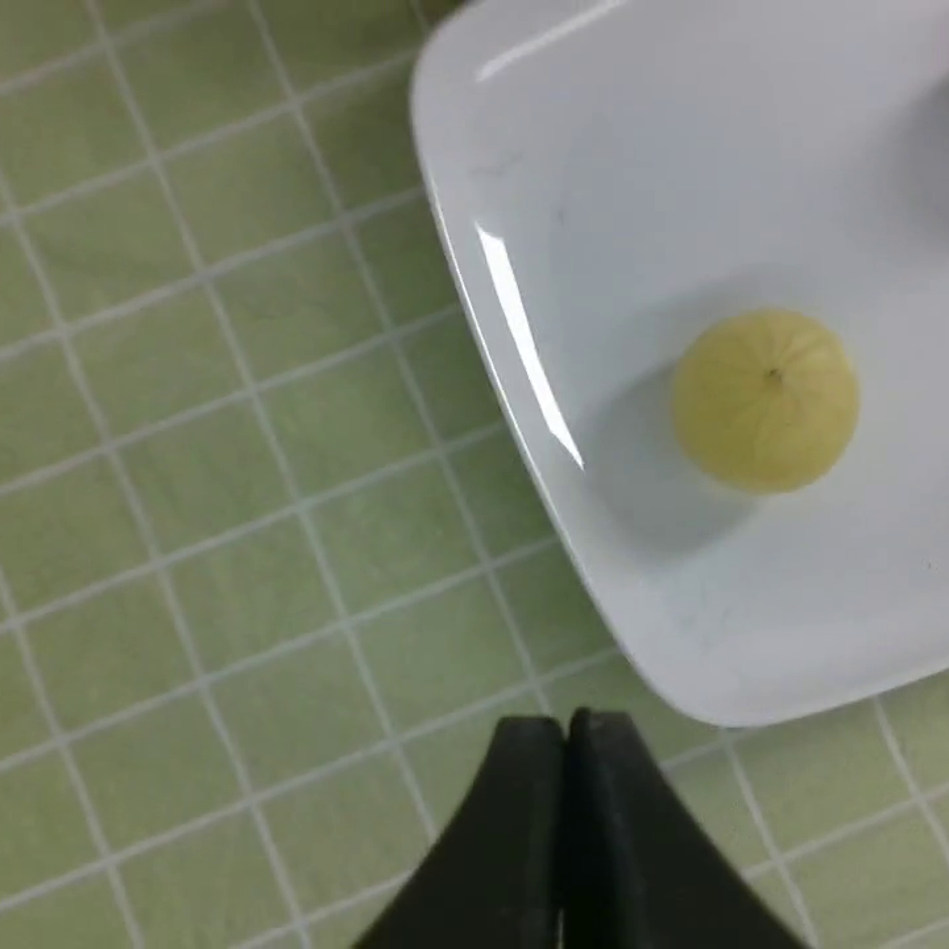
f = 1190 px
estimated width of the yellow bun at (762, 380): 55 mm
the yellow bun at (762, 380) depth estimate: 347 mm
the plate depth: 420 mm
